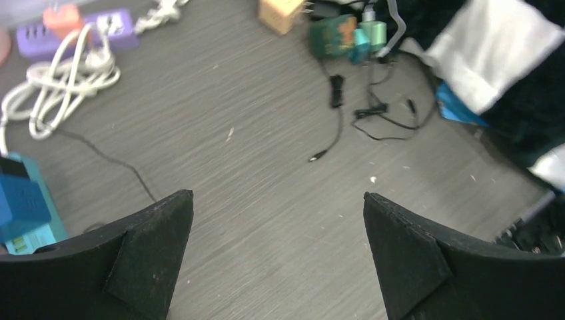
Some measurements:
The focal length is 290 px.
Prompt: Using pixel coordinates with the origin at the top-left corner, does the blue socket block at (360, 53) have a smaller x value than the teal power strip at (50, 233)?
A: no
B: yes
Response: A

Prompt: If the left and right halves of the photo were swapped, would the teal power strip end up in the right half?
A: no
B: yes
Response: B

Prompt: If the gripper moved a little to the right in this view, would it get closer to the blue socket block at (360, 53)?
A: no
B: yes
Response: B

